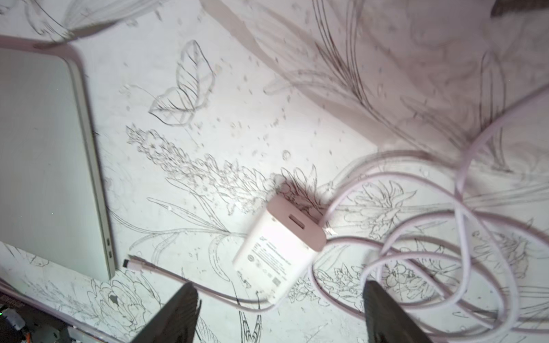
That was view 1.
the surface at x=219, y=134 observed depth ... 17.2 cm
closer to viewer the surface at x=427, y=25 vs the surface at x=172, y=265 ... The surface at x=427, y=25
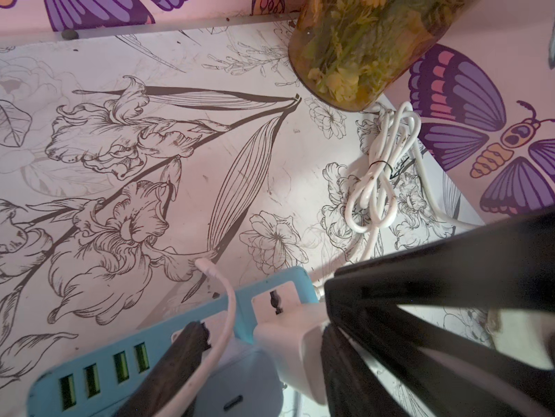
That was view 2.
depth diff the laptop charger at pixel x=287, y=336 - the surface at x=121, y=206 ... -5.8 cm
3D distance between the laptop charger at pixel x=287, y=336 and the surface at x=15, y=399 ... 14.6 cm
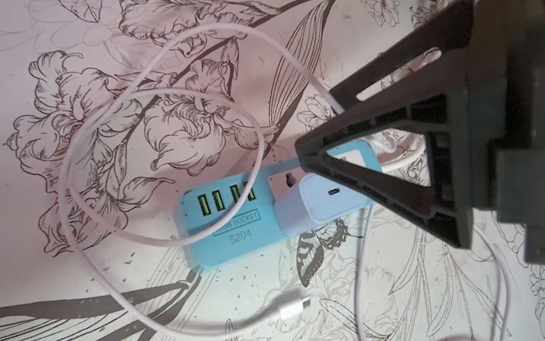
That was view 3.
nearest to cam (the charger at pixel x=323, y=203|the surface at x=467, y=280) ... The charger at pixel x=323, y=203
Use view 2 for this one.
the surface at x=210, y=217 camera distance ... 19.1 cm
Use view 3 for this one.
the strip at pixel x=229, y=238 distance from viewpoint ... 20.2 cm
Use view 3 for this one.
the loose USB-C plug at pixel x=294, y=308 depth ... 23.2 cm
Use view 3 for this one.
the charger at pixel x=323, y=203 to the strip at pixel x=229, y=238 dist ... 6.2 cm
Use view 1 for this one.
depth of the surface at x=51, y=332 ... 34.5 cm
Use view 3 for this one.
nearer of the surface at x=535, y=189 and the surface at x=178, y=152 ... The surface at x=535, y=189
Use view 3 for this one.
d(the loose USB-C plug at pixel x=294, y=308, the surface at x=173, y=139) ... 14.6 cm
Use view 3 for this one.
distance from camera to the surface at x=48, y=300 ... 18.7 cm
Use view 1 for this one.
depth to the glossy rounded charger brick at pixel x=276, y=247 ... 15.6 cm
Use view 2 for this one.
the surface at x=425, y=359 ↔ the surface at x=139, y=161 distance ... 20.7 cm
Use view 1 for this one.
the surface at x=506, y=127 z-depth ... 12.1 cm
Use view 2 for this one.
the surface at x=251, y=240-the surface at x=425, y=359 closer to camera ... The surface at x=425, y=359
